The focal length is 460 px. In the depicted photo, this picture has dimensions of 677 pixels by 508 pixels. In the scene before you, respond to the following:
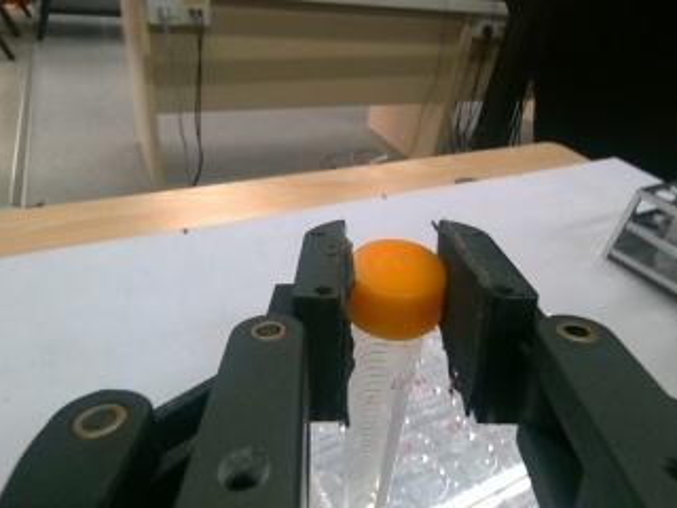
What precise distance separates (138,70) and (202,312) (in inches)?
56.66

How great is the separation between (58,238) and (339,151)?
187.6 cm

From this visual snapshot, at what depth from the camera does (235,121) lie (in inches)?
91.82

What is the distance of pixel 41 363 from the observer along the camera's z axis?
0.262 m

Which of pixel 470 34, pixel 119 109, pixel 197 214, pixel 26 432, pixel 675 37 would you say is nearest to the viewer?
pixel 26 432

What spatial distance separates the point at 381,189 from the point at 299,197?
101 mm

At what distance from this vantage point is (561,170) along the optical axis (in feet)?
1.932

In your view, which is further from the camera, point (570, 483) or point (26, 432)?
point (26, 432)

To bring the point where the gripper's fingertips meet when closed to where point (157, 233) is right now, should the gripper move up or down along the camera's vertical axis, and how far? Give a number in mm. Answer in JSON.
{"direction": "up", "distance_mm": 23}

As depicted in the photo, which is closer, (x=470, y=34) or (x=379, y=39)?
(x=379, y=39)

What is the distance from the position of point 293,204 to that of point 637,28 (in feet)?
3.802

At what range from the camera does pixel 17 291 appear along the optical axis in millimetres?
304

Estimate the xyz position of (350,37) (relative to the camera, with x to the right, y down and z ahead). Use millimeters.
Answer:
(39, -726, 1527)

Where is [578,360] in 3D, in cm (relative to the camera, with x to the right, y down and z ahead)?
(3.4, 1.5, 6.4)

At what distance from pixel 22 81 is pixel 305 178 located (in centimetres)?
269.3

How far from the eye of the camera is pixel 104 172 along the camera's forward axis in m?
1.786

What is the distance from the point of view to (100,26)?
11.934ft

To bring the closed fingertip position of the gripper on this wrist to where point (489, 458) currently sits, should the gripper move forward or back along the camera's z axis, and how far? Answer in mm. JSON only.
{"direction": "forward", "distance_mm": 115}

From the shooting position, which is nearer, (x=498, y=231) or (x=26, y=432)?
(x=26, y=432)

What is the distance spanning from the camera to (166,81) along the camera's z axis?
1397mm

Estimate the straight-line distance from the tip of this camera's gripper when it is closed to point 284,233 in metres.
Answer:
0.290

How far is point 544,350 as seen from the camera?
2.70 inches

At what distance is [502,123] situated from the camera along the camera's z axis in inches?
61.22

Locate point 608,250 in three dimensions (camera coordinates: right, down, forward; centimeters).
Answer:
(25.0, -0.3, 42.1)

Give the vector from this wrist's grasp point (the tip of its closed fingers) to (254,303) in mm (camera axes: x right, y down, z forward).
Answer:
(-70, 29, 210)

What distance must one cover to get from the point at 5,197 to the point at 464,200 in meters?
1.681

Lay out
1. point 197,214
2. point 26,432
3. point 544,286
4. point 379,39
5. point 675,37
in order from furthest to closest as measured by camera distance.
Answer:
point 379,39 > point 675,37 > point 197,214 > point 544,286 > point 26,432
